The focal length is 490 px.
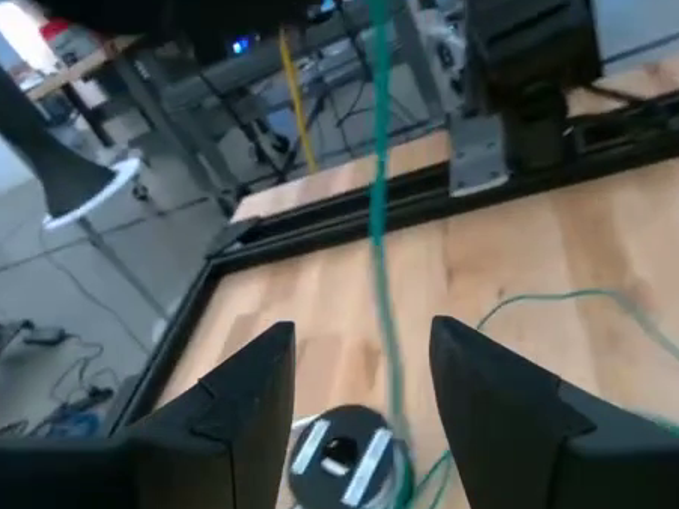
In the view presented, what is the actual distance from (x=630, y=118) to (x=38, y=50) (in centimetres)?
314.2

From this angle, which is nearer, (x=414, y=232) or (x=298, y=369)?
(x=298, y=369)

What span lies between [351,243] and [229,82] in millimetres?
1894

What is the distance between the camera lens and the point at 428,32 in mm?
2052

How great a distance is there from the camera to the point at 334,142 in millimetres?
2766

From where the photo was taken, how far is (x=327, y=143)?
9.166 feet

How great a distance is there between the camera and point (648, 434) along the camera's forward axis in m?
0.06

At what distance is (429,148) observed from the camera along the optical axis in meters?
0.58

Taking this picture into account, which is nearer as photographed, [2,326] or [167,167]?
[2,326]

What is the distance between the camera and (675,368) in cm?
26.7

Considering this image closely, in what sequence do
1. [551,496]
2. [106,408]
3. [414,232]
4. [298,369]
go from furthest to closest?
[106,408]
[414,232]
[298,369]
[551,496]

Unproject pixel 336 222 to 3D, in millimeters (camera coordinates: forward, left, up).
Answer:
(513, 4, 34)

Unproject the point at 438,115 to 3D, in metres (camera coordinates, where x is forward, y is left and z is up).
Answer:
(2.141, -0.432, 0.607)

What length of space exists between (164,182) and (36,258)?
1133 mm

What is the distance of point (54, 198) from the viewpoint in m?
1.58

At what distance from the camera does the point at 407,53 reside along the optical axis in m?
1.95

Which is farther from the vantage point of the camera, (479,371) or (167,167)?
(167,167)

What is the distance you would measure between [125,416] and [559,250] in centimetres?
38.3

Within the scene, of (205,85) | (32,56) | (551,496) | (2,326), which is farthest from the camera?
(32,56)

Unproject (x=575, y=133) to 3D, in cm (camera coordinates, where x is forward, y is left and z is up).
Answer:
(43.1, -20.6, 10.6)

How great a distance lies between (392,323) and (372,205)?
0.517ft

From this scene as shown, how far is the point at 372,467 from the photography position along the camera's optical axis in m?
0.26
